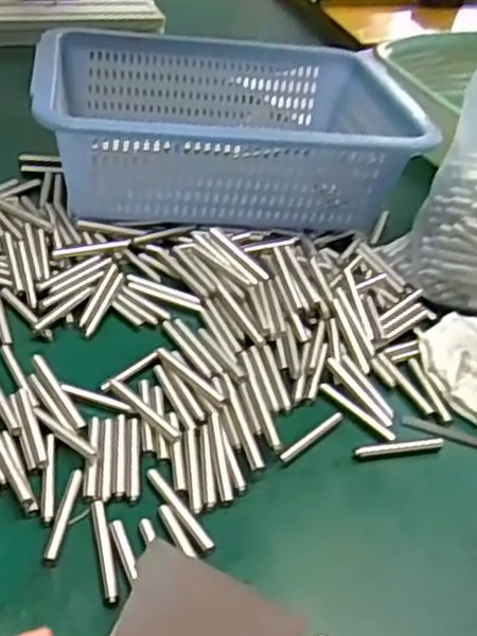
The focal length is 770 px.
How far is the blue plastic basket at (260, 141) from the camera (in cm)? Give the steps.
Edge pixels: (32, 110), (439, 141)
Actual span ≈ 35.1 cm
Span in the image = √((439 − 32)² + (141 − 110)²) = 408 px
Distance from the camera = focal length × actual span / span in the image = 770 × 35.1 / 408 = 66.2 cm
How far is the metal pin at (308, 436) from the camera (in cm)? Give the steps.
Edge pixels: (280, 461), (342, 414)
Actual span ≈ 4.7 cm
Span in the image = √((342 − 280)² + (461 − 414)²) = 78 px
Distance from the camera = focal length × actual span / span in the image = 770 × 4.7 / 78 = 46.4 cm
